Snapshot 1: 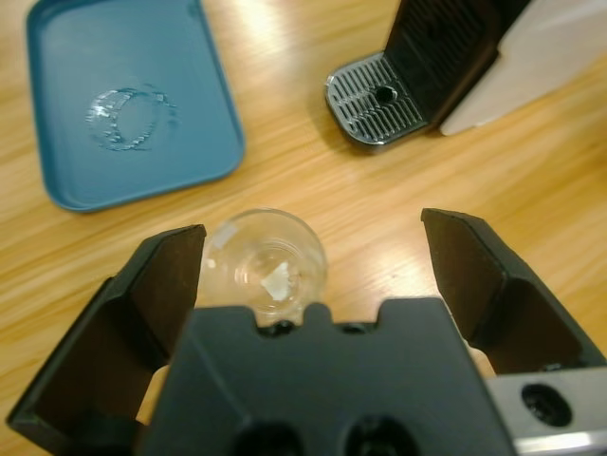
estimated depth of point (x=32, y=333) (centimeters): 21.6
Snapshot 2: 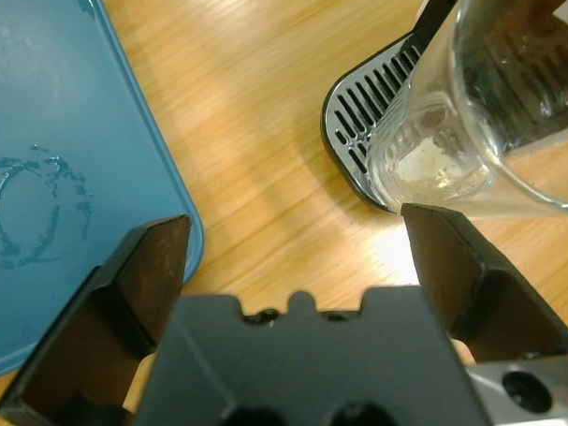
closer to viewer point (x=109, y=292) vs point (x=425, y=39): point (x=109, y=292)
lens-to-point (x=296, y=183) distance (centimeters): 17.0
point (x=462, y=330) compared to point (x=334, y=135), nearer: point (x=462, y=330)
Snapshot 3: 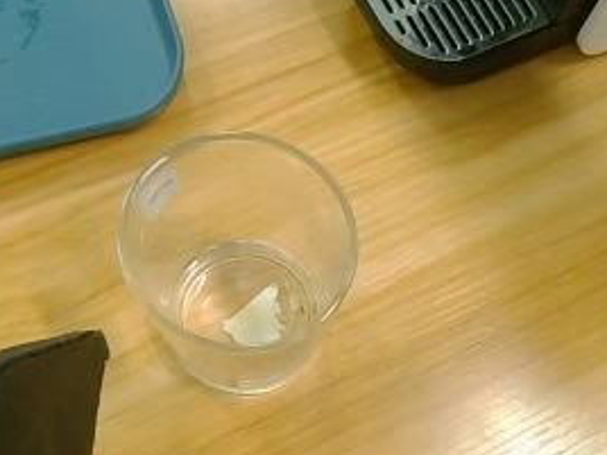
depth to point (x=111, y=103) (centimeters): 31.9
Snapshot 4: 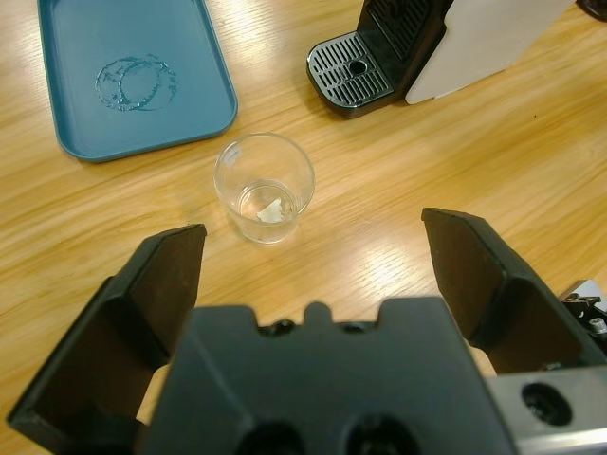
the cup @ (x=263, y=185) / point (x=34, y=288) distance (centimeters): 22.0
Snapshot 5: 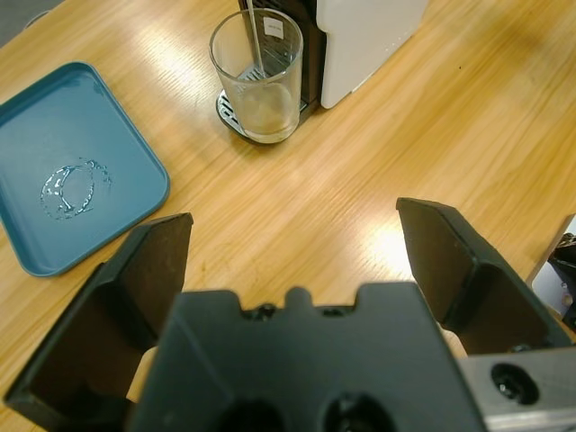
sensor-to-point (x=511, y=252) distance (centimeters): 26.9
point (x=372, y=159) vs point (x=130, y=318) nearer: point (x=130, y=318)
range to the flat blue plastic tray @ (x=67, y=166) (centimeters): 29.7
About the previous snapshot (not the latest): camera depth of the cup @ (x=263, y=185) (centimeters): 28.6
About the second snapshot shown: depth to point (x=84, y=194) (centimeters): 16.4
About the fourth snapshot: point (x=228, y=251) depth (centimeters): 26.8
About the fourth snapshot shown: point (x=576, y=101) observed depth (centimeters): 37.3
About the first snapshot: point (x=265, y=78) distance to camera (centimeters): 27.6
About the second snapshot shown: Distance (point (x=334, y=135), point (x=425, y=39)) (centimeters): 7.0
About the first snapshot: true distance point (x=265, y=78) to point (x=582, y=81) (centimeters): 36.4
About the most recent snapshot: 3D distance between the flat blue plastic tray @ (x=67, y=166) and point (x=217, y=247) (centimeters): 19.8
